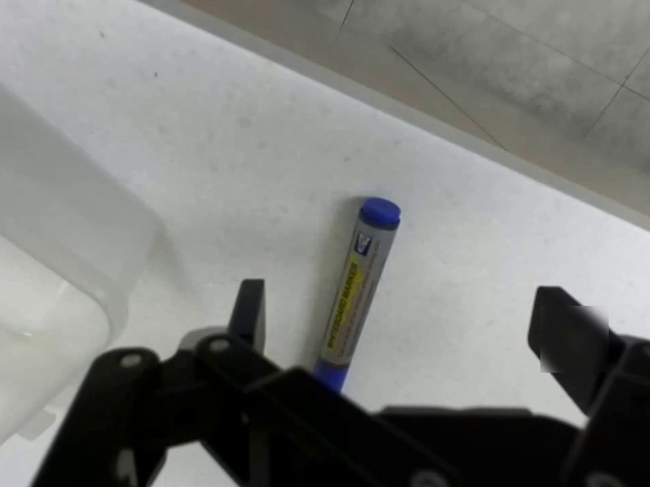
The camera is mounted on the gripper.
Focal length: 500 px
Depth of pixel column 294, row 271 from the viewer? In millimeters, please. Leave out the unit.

252

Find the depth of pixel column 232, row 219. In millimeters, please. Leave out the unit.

236

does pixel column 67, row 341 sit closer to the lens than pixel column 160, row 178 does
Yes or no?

no

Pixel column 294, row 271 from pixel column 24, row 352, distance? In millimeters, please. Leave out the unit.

158

